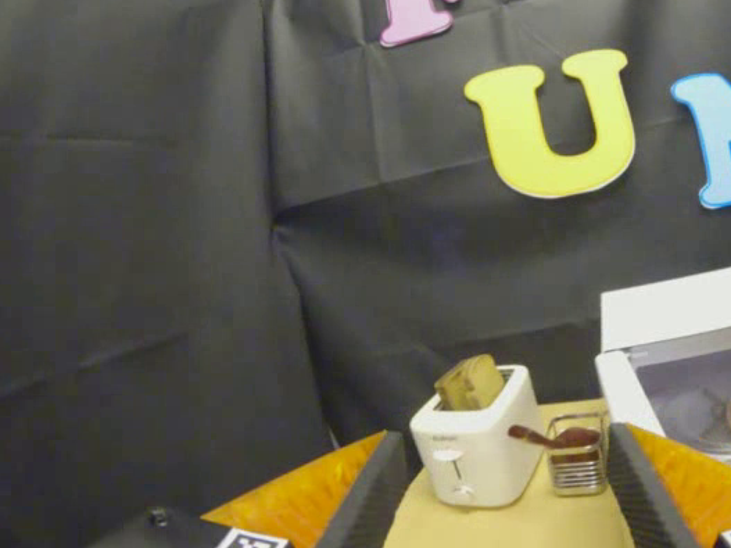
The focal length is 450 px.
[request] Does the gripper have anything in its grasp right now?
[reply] No, the gripper appears to be open and empty.
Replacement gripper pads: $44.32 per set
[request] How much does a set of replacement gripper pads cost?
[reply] A set of replacement gripper pads costs $44.32.
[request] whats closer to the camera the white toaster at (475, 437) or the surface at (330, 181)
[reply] The white toaster at (475, 437)
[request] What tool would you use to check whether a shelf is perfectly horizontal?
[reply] A spirit level
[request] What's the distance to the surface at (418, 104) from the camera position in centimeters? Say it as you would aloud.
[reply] Eighty-nine centimetres
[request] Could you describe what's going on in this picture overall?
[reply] A gripper with orange, flexible-looking fingers is pointed toward a tan surface holding a white toaster with a slice of bread sticking out, beside a small wire basket with a dark brown utensil-like item. Part of a white box-like object with a dark panel shows at the right edge. Behind everything hangs a creased black cloth decorated with colorful letters.
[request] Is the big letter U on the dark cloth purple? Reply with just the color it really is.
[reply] Yellow
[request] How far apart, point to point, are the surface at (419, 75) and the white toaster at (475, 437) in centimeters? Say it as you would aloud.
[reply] Eighty-three centimetres
